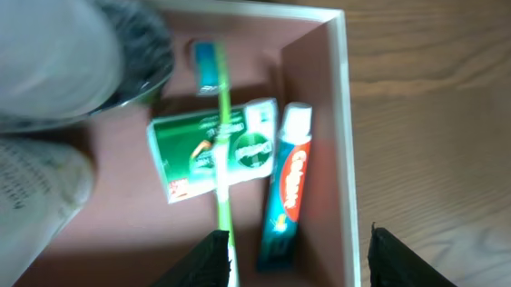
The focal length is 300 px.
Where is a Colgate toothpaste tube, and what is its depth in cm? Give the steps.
Pixel: (287, 181)
Endpoints: (271, 185), (302, 189)
Apparent span = √((302 - 271)² + (189 - 185)²) = 31 px
True span ≈ 2.4 cm
Distance from the camera = focal length · true span / apparent span = 300 · 2.4 / 31 = 23.2 cm
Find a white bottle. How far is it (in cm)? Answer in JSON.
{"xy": [45, 170], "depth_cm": 12.4}
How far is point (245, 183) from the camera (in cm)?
24.0
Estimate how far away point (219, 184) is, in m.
0.201
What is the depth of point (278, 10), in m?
0.154
